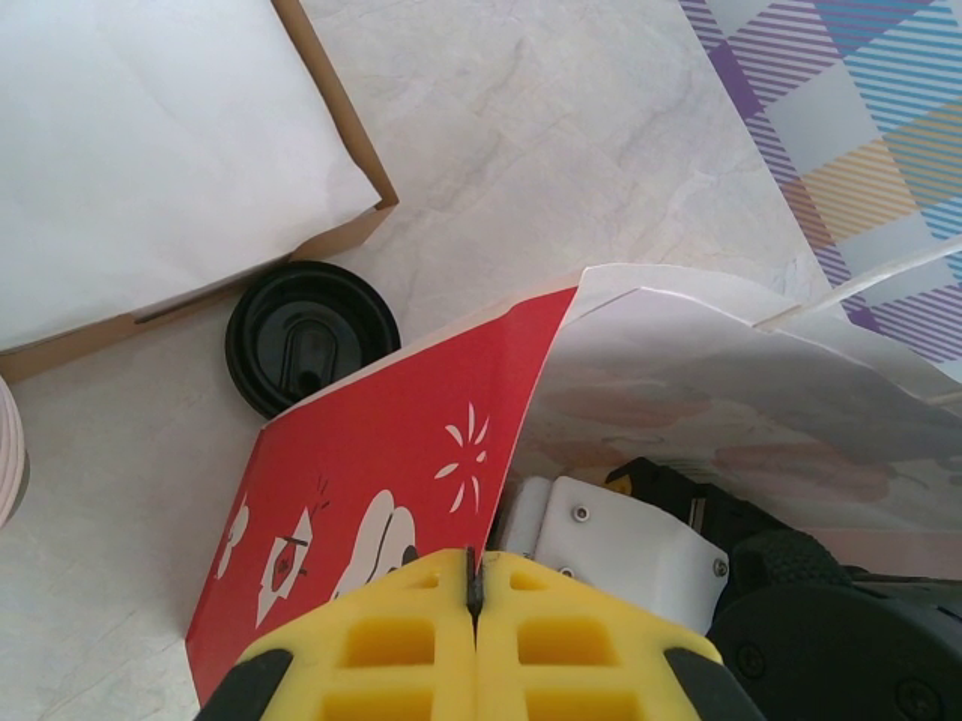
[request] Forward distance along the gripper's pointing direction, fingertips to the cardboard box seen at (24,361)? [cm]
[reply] About 15.5 cm.
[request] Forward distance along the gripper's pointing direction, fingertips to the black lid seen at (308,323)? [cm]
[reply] About 23.0 cm.
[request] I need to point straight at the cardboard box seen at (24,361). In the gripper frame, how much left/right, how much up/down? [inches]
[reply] Move the gripper 7.5 in left and 1.4 in down.
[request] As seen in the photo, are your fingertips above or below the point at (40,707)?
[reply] The fingertips appear above the point at (40,707) in the photo.
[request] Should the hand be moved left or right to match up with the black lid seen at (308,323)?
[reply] My answer: left.
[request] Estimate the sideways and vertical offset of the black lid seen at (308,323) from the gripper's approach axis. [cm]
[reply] Aligning the claw with the black lid seen at (308,323) in the gripper frame takes 8.9 cm left and 5.0 cm down.
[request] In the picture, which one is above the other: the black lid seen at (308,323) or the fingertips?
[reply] In the picture, the black lid seen at (308,323) is above the fingertips.
